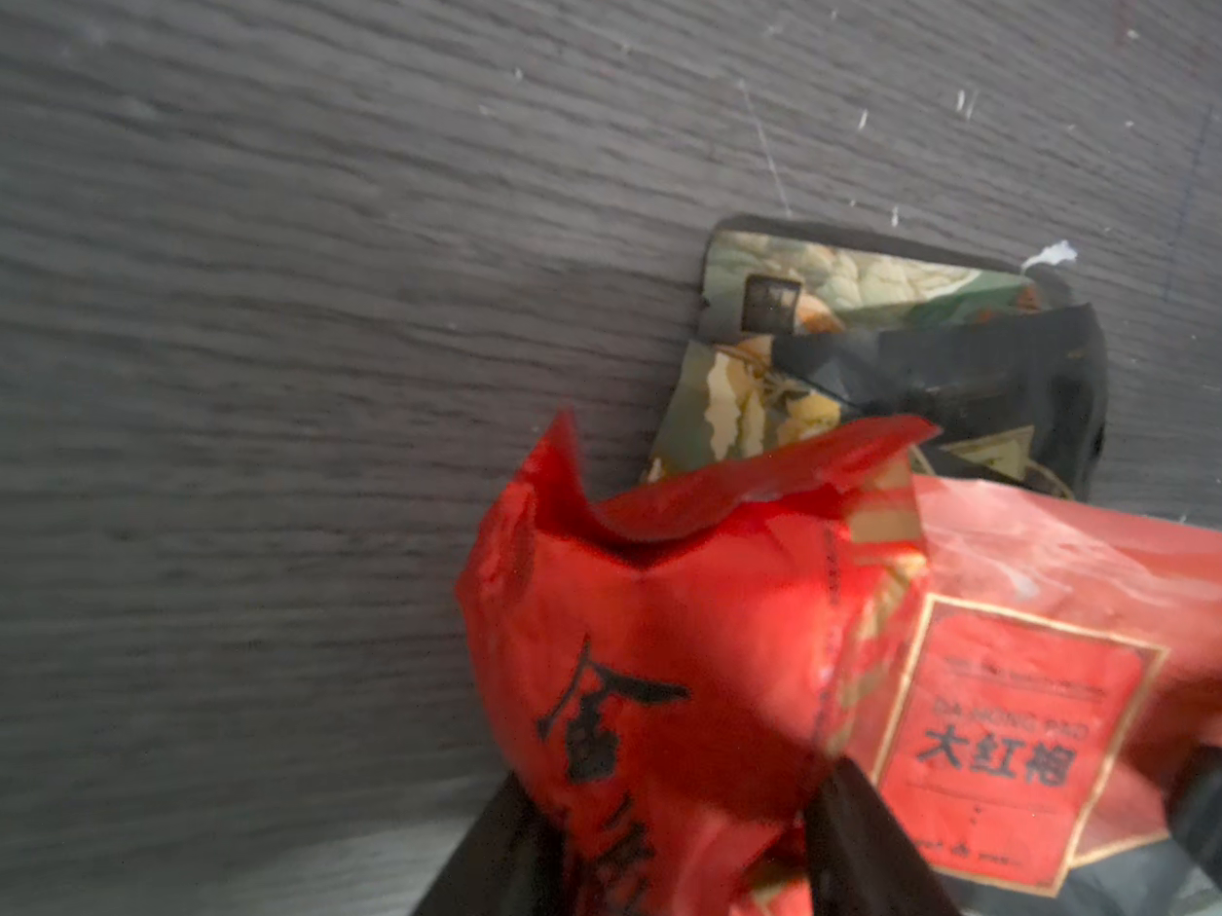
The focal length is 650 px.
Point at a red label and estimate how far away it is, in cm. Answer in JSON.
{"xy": [1020, 704], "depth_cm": 9.7}
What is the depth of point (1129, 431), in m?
0.151
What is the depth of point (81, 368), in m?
0.071
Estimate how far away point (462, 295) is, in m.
0.086
